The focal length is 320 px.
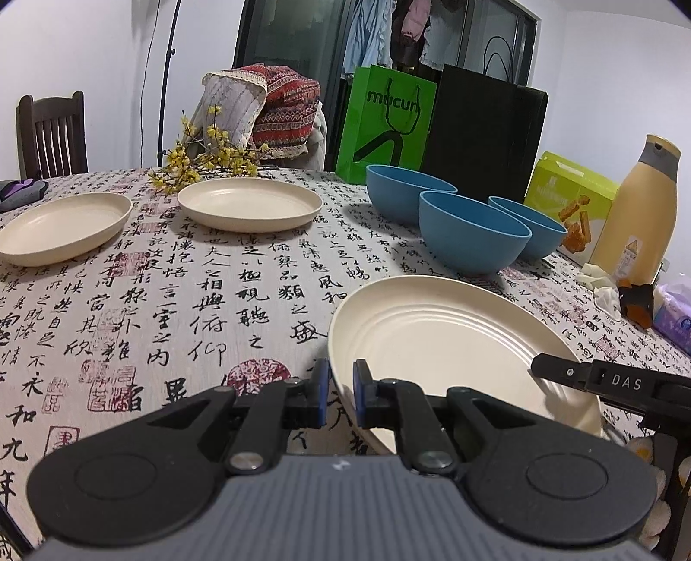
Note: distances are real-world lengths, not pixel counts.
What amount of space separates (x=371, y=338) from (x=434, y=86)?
67.6cm

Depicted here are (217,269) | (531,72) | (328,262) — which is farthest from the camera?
(531,72)

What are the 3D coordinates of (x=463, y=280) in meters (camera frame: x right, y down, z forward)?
(0.147, -0.009, 0.374)

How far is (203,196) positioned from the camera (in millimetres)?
439

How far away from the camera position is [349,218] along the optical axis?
48.8cm

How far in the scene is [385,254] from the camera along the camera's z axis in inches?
15.60

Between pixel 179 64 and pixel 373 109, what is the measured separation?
1.50 meters

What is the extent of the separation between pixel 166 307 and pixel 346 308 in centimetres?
14.8

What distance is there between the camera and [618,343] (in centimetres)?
31.0

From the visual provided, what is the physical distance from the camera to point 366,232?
0.45m

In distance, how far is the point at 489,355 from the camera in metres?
0.23

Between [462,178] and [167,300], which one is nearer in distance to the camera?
[167,300]

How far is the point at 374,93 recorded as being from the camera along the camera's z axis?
23.73 inches

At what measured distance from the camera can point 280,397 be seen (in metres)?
0.09

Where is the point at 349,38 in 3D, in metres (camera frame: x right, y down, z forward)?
(0.061, -2.165, 2.196)

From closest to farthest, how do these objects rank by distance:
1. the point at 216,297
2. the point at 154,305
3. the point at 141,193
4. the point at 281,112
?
1. the point at 154,305
2. the point at 216,297
3. the point at 141,193
4. the point at 281,112

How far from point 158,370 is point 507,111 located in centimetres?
79.6

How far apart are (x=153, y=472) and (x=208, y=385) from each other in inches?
5.56

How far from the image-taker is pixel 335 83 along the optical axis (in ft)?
6.19

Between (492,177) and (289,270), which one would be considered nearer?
(289,270)

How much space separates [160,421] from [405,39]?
10.483 feet

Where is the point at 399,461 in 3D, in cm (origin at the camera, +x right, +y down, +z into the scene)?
(1.2, 3.7, 6.1)

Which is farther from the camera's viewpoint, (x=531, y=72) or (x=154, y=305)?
(x=531, y=72)
